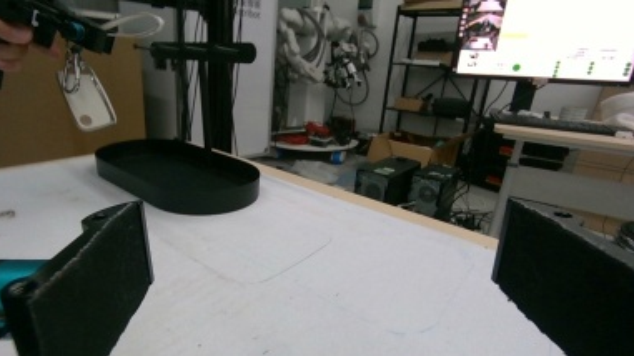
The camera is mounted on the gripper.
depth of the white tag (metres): 0.380
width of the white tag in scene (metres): 0.040
